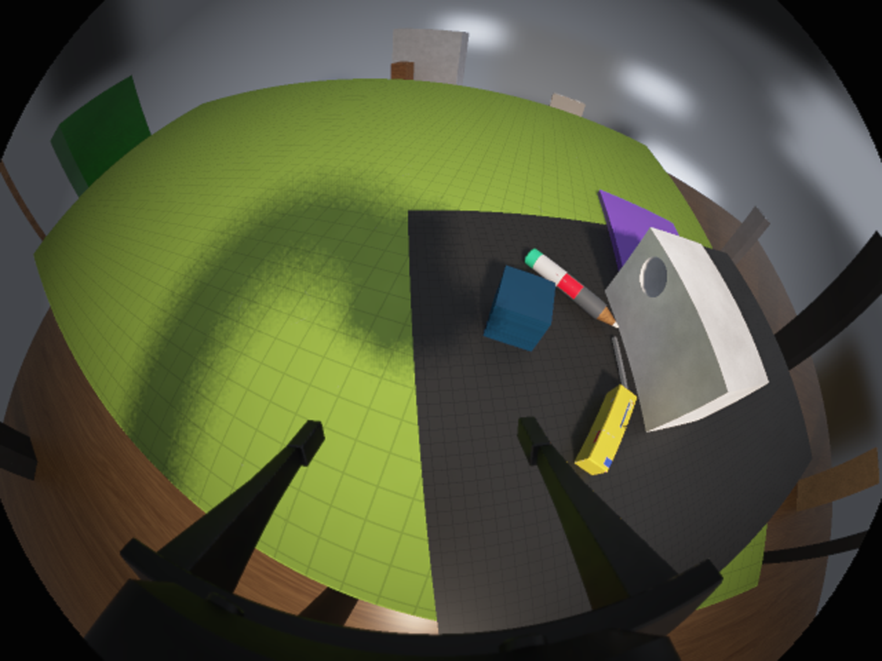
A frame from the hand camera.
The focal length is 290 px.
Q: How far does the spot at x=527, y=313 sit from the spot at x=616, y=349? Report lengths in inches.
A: 4.1
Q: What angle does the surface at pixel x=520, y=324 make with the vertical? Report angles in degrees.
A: 0
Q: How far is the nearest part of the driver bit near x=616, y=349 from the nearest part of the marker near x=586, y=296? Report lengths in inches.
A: 0.3
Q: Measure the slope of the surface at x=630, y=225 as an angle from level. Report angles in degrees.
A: 0
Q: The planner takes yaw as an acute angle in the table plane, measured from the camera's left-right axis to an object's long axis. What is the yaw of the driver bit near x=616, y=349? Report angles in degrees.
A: 86
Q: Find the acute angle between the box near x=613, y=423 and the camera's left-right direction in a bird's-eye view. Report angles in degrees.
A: 52
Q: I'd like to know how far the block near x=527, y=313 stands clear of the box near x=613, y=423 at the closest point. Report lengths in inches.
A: 2.8
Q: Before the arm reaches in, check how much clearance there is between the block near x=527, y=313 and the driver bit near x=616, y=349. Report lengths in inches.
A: 2.9
